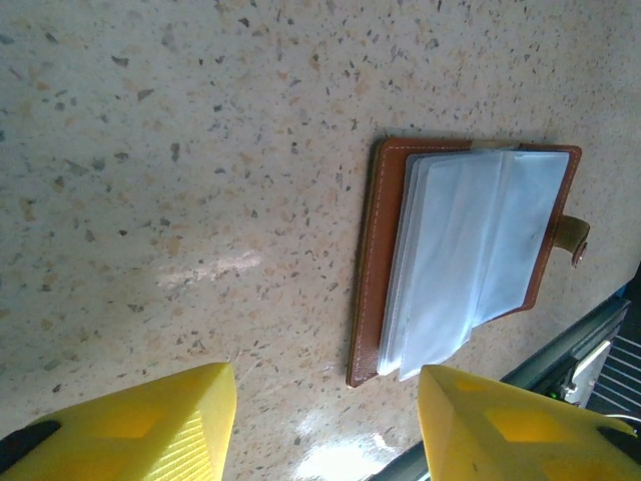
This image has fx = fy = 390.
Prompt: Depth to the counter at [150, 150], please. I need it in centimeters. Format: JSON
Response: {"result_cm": 9.1}

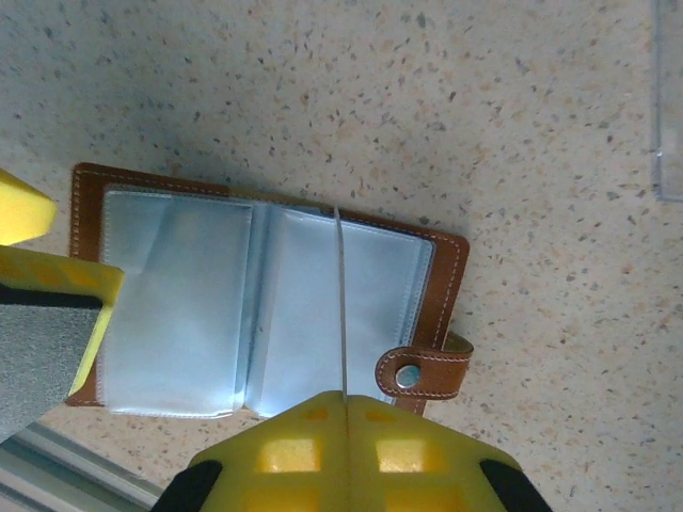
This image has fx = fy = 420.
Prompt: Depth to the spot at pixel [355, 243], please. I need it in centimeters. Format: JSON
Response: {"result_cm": 16.7}

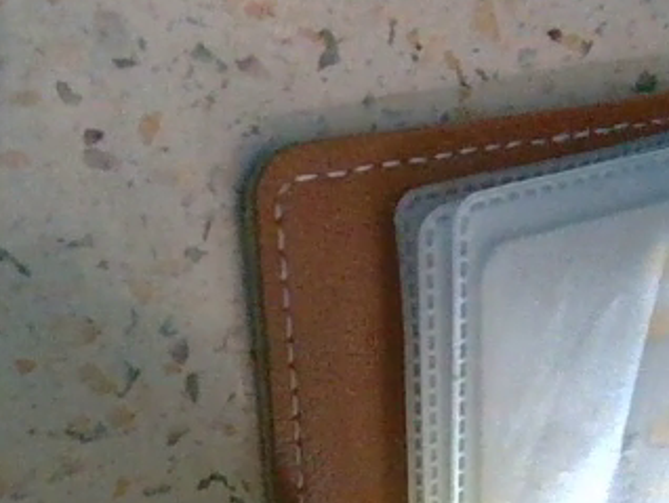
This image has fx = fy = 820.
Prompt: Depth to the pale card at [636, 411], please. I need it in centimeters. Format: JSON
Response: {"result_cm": 10.7}

